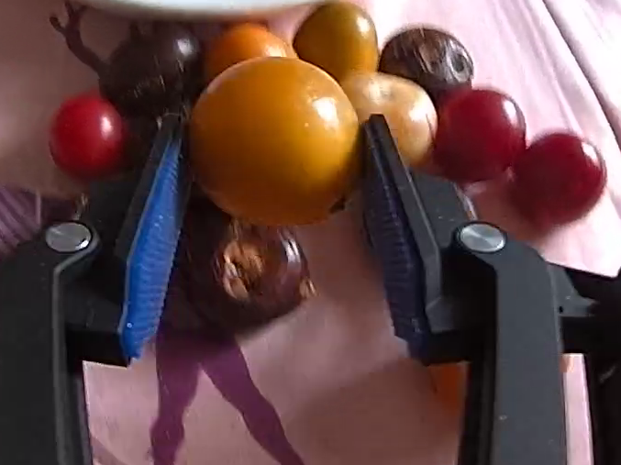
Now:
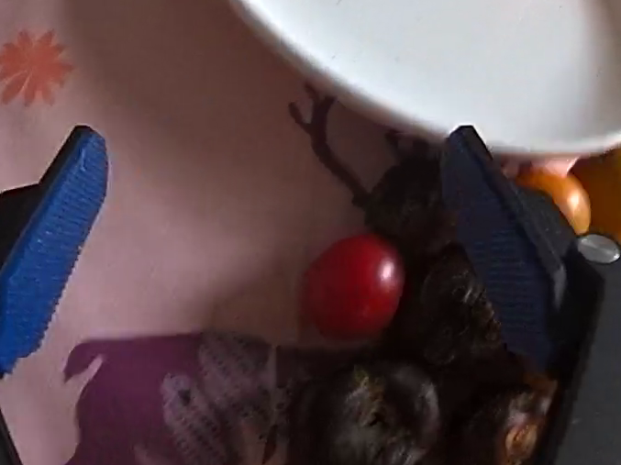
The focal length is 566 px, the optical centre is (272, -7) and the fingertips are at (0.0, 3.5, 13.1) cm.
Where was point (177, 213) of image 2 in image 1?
out of view
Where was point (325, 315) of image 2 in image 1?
[65, 161]
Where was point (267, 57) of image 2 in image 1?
out of view
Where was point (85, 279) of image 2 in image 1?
out of view
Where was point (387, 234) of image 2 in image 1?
[109, 91]
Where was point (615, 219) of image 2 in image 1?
[334, 66]
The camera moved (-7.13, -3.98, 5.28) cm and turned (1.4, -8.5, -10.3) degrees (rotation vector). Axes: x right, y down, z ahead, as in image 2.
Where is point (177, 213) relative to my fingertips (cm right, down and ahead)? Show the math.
Same point in image 1: out of view, so can't triangulate
Estimated depth ≈ 17.0 cm
Right of the camera ≈ -3.1 cm
Down from the camera ≈ 7.0 cm
From the fingertips = (right, down, depth) − fingertips = (-3.1, 7.0, 17.0) − (0.0, 3.5, 13.1) = (-3.1, 3.5, 3.9) cm
Between the fingers? no
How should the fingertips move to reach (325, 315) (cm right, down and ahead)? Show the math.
Same point in image 1: (65, 161)
Lens distortion: too large to triangulate
Estimated depth ≈ 13.9 cm
Right of the camera ≈ 1.5 cm
Down from the camera ≈ 9.0 cm
From the fingertips = (right, down, depth) − fingertips = (1.5, 9.0, 13.9) − (0.0, 3.5, 13.1) = (1.5, 5.5, 0.8) cm
Between the fingers? no
